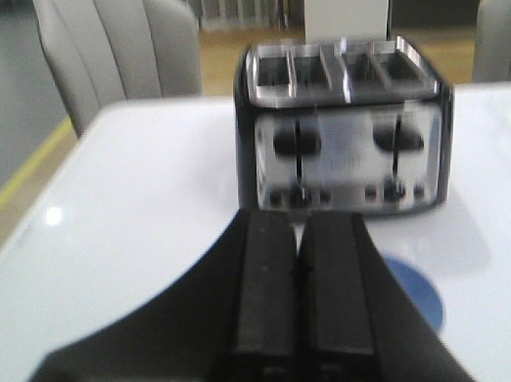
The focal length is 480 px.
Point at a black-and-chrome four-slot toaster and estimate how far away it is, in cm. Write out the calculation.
Location: (344, 120)
Edge pixels: (237, 131), (451, 124)
Apparent span = sqrt((451 - 237)^2 + (131 - 124)^2) = 214 px
True span: about 24.3 cm
Distance = focal length * true span / apparent span = 480 * 24.3 / 214 = 54.5 cm
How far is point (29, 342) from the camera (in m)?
0.470
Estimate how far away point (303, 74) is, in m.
0.615
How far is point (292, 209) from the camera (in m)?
0.576
